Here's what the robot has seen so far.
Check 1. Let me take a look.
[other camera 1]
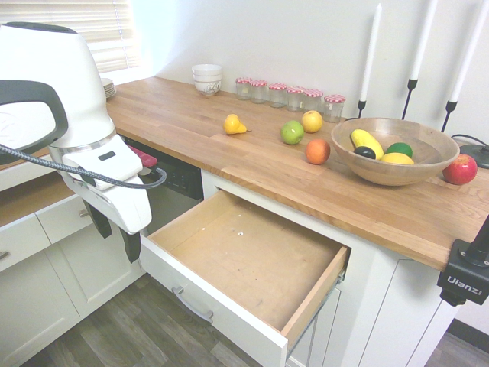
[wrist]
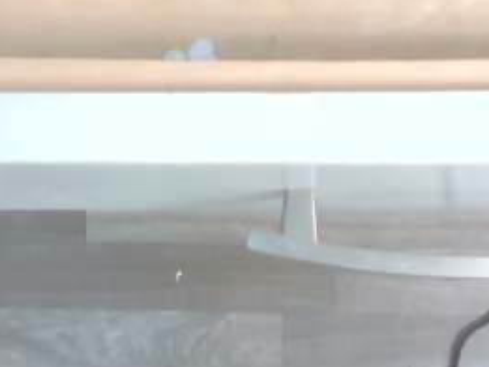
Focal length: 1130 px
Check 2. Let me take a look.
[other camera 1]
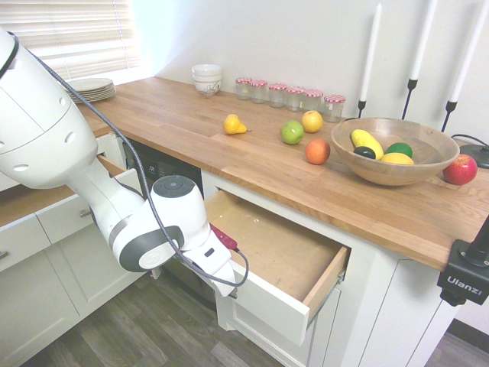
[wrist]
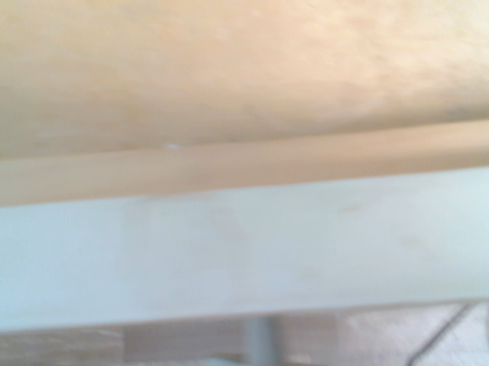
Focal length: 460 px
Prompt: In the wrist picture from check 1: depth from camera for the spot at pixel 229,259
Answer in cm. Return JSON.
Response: {"value_cm": 111.1}

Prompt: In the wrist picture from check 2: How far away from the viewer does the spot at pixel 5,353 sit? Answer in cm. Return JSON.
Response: {"value_cm": 85.7}

